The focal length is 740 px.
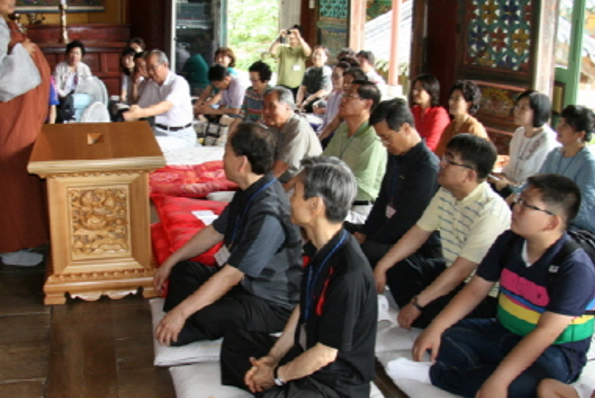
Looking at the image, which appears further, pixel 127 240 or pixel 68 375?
pixel 127 240

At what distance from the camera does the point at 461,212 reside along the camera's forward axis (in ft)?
9.17

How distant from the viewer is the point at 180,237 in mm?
3454

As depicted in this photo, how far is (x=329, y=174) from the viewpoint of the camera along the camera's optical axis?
204 cm

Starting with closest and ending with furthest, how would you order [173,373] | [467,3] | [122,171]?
[173,373] < [122,171] < [467,3]

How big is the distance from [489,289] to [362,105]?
161cm

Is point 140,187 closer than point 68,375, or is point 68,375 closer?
point 68,375

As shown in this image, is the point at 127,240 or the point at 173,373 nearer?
the point at 173,373

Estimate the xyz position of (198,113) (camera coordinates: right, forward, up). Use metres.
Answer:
(-0.88, 6.51, 0.75)

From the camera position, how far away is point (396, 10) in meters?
8.14

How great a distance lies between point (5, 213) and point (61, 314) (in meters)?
0.69

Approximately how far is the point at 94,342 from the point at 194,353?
44cm

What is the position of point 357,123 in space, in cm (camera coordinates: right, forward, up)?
(32, 400, 41)

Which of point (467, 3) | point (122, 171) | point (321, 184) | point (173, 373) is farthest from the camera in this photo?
point (467, 3)

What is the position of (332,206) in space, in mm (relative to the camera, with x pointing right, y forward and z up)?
(95, 2052, -19)

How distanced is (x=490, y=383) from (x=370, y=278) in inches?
21.8

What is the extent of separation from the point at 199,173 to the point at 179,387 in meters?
2.38

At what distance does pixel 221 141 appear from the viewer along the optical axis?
20.2 feet

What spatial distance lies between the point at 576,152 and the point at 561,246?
4.61ft

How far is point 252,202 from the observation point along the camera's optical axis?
8.49 ft

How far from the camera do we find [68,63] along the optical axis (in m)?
6.66

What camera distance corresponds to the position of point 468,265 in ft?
8.86

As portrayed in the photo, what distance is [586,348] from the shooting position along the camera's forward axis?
7.89ft
